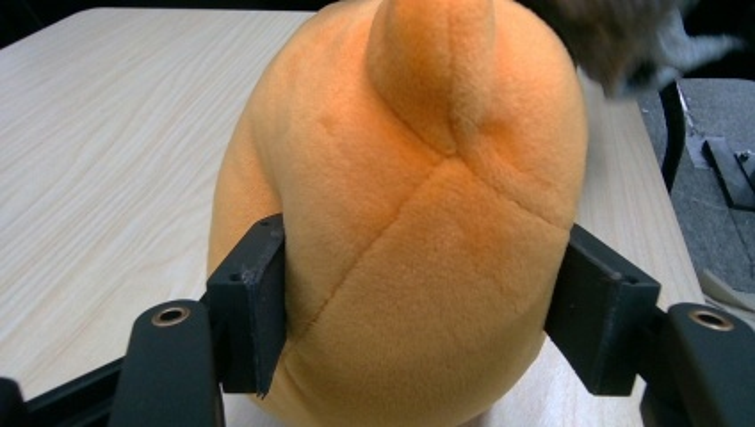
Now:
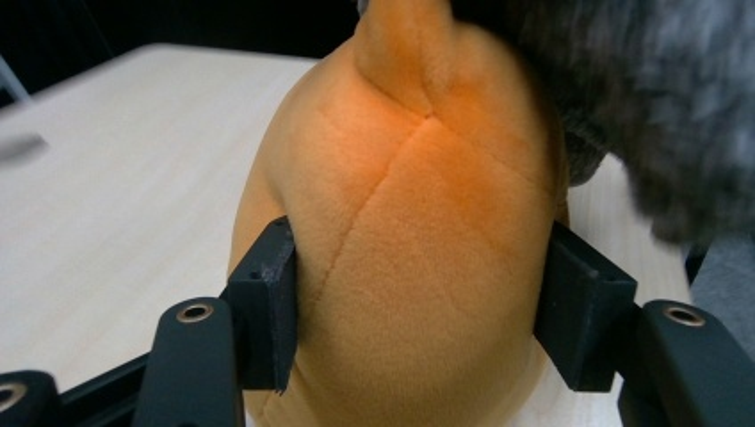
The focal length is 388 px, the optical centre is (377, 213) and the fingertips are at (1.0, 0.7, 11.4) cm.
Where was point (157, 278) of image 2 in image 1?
[105, 244]
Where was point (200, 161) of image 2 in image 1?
[152, 118]
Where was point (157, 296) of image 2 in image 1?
[105, 263]
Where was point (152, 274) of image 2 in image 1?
[98, 241]
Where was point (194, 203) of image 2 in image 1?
[147, 160]
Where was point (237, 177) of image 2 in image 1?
[195, 129]
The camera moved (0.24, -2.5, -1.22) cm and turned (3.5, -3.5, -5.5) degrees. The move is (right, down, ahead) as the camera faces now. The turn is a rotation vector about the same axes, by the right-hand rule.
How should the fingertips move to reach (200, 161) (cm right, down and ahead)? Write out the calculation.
In image 1: (152, 118)
Lens distortion: small
With the camera's turn undone = (152, 118) rotated by (-3.5, 3.5, 5.5) degrees = (194, 126)
Parallax in y = 126 - 161 = -35 px
Pixels from centre = 126 - 213 = -87 px
Depth = (focal length × move down - pixels from centre × move ahead) / parallax = (388 × (-2.5) - (-87) × (-1.22)) / (-35) = (-970 - 106.14) / (-35) = -1076.14 / (-35) = 30.7 cm
Right of the camera = (x - centre x) × depth / focal length = (200 - 377) × 30.7 / 388 = -14.0 cm
Down from the camera = (y - centre y) × depth / focal length = (161 - 213) × 30.7 / 388 = -4.1 cm
From the fingertips = (right, down, depth) - fingertips = (-14.0, -4.1, 30.7) - (1.0, 0.7, 11.4) = (-15.0, -4.8, 19.3) cm
If I closed now, would that point be between the fingertips? no
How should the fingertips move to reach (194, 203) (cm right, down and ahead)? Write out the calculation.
In image 1: (147, 160)
Lens distortion: small
With the camera's turn undone = (147, 160) rotated by (-3.5, 3.5, 5.5) degrees = (184, 166)
Parallax in y = 166 - 203 = -37 px
Pixels from centre = 166 - 213 = -47 px
Depth = (focal length × move down - pixels from centre × move ahead) / parallax = (388 × (-2.5) - (-47) × (-1.22)) / (-37) = (-970 - 57.34) / (-37) = -1027.34 / (-37) = 27.8 cm
Right of the camera = (x - centre x) × depth / focal length = (194 - 377) × 27.8 / 388 = -13.1 cm
Down from the camera = (y - centre y) × depth / focal length = (203 - 213) × 27.8 / 388 = -0.7 cm
From the fingertips = (right, down, depth) - fingertips = (-13.1, -0.7, 27.8) - (1.0, 0.7, 11.4) = (-14.1, -1.4, 16.4) cm
If I closed now, would that point be between the fingertips? no
